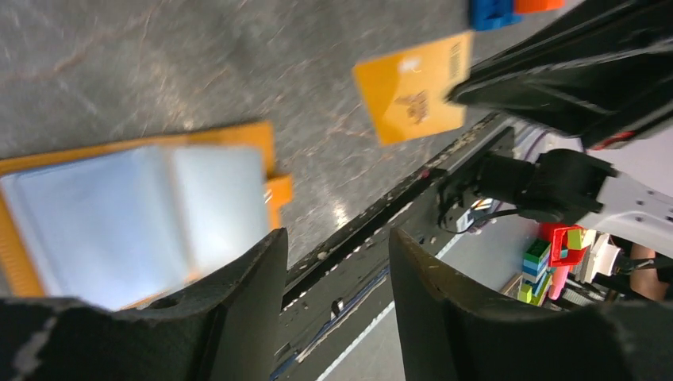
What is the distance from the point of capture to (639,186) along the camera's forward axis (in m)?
0.372

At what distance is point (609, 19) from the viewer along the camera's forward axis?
15.2 cm

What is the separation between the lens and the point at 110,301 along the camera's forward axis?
205mm

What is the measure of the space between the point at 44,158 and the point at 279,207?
151 mm

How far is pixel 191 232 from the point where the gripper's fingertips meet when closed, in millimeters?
122

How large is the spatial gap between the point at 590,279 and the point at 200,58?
149.7cm

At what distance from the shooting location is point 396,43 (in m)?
0.323

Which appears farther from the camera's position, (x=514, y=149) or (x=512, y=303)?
(x=514, y=149)

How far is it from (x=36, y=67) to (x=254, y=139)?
0.122m

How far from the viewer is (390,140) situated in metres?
0.213

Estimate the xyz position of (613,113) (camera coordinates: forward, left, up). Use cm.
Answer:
(17.6, -14.0, 4.1)

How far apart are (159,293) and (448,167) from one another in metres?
0.358

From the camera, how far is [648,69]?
0.158 metres

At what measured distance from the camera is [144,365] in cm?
4.6

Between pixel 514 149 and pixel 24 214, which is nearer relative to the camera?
pixel 24 214

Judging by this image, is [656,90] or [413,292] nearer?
[413,292]

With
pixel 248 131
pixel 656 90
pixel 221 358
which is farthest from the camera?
pixel 248 131

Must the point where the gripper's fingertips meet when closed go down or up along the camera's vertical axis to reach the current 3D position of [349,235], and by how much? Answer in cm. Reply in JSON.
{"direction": "down", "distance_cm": 2.7}

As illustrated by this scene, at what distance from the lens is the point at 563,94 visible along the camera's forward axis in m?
0.176

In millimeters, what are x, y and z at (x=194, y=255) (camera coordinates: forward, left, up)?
(231, 100, -43)

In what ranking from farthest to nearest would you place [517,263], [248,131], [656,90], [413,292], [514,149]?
[517,263] → [514,149] → [248,131] → [656,90] → [413,292]

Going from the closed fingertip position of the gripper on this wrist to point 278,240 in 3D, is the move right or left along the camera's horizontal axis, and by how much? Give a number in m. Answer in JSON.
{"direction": "left", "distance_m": 0.021}

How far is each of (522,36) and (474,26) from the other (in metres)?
0.153

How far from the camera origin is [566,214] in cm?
39.8

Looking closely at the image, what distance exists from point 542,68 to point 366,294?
296 millimetres

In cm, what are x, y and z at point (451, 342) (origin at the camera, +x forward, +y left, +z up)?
(6.4, -2.1, -2.8)

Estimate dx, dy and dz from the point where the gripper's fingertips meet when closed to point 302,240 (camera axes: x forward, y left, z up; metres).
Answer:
(0.161, 0.034, -0.026)
